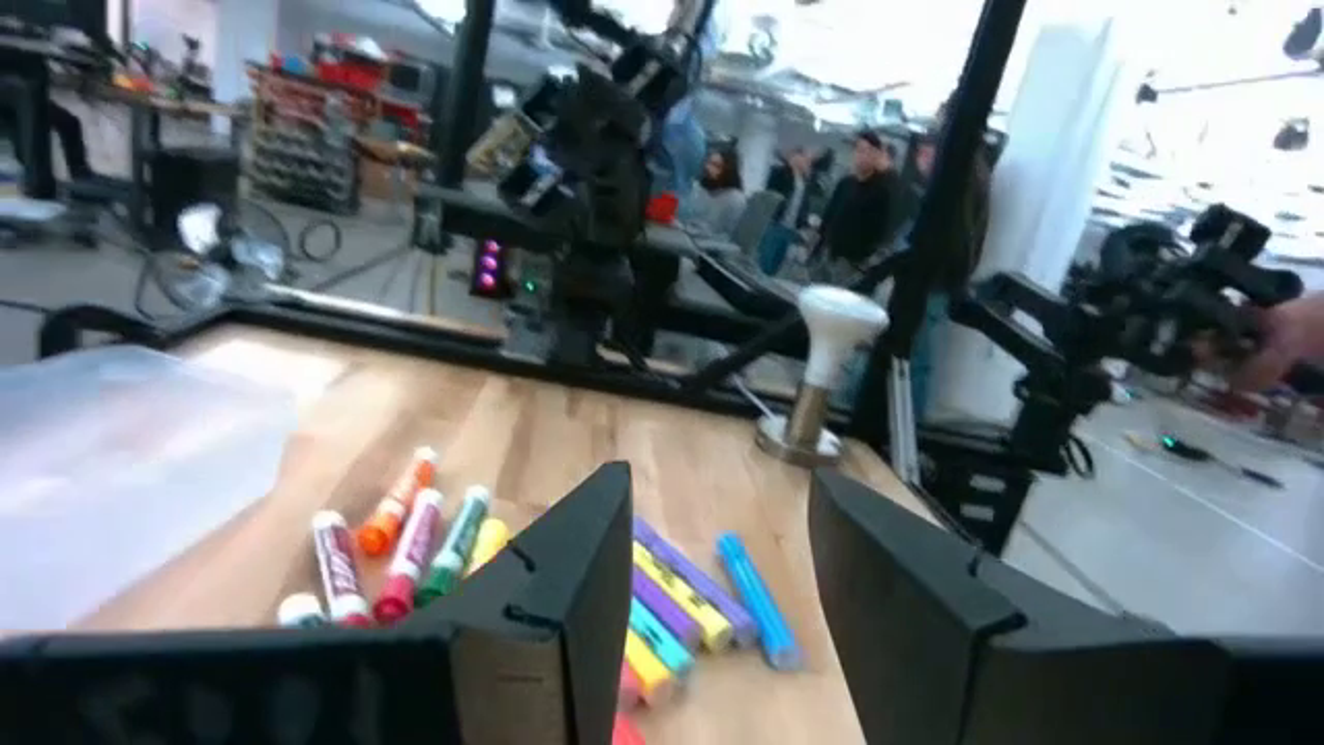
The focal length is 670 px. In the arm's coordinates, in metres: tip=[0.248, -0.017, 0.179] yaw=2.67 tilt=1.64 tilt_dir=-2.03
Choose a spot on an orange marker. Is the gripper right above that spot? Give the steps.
Orange marker: at (379, 530)
Going straight down, the gripper lands: below the picture
Offset right in the picture ≈ -0.122 m
Offset up in the picture ≈ 0.193 m
Picture right, in the arm's axes = (cos(yaw), sin(yaw)) = (cos(2.67), sin(2.67)) = (-0.891, 0.454)
Picture up, in the arm's axes = (-sin(yaw), cos(yaw)) = (-0.454, -0.891)
Move = offset right * picture right + offset up * picture up = -0.122 * (-0.891, 0.454) + 0.193 * (-0.454, -0.891) = (0.021, -0.227) m
Target = tip + move = (0.248, -0.017) + (0.021, -0.227) = (0.269, -0.244) m
Length of the move = sqrt(0.021^2 + (-0.227)^2) = 0.228 m
Lined up (within 0.02 m)? 0.228 >= 0.02, so no
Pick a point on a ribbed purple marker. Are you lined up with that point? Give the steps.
Ribbed purple marker: at (665, 551)
Going straight down, the gripper lands: below the picture
Offset right in the picture ≈ 0.021 m
Offset up in the picture ≈ 0.225 m
Picture right, in the arm's axes = (cos(yaw), sin(yaw)) = (cos(2.67), sin(2.67)) = (-0.891, 0.454)
Picture up, in the arm's axes = (-sin(yaw), cos(yaw)) = (-0.454, -0.891)
Move = offset right * picture right + offset up * picture up = 0.021 * (-0.891, 0.454) + 0.225 * (-0.454, -0.891) = (-0.121, -0.191) m
Target = tip + move = (0.248, -0.017) + (-0.121, -0.191) = (0.127, -0.208) m
Length of the move = sqrt((-0.121)^2 + (-0.191)^2) = 0.226 m
Lined up (within 0.02 m)? 0.226 >= 0.02, so no
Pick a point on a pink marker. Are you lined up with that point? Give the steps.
Pink marker: at (334, 541)
Going straight down, the gripper lands: below the picture
Offset right in the picture ≈ -0.137 m
Offset up in the picture ≈ 0.179 m
Picture right, in the arm's axes = (cos(yaw), sin(yaw)) = (cos(2.67), sin(2.67)) = (-0.891, 0.454)
Picture up, in the arm's axes = (-sin(yaw), cos(yaw)) = (-0.454, -0.891)
Move = offset right * picture right + offset up * picture up = -0.137 * (-0.891, 0.454) + 0.179 * (-0.454, -0.891) = (0.041, -0.222) m
Target = tip + move = (0.248, -0.017) + (0.041, -0.222) = (0.289, -0.239) m
Length of the move = sqrt(0.041^2 + (-0.222)^2) = 0.226 m
Lined up (within 0.02 m)? 0.226 >= 0.02, so no
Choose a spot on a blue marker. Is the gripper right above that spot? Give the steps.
Blue marker: at (783, 654)
Going straight down, the gripper lands: below the picture
Offset right in the picture ≈ 0.080 m
Offset up in the picture ≈ 0.170 m
Picture right, in the arm's axes = (cos(yaw), sin(yaw)) = (cos(2.67), sin(2.67)) = (-0.891, 0.454)
Picture up, in the arm's axes = (-sin(yaw), cos(yaw)) = (-0.454, -0.891)
Move = offset right * picture right + offset up * picture up = 0.080 * (-0.891, 0.454) + 0.170 * (-0.454, -0.891) = (-0.148, -0.115) m
Target = tip + move = (0.248, -0.017) + (-0.148, -0.115) = (0.100, -0.132) m
Length of the move = sqrt((-0.148)^2 + (-0.115)^2) = 0.187 m
Lined up (within 0.02 m)? 0.187 >= 0.02, so no
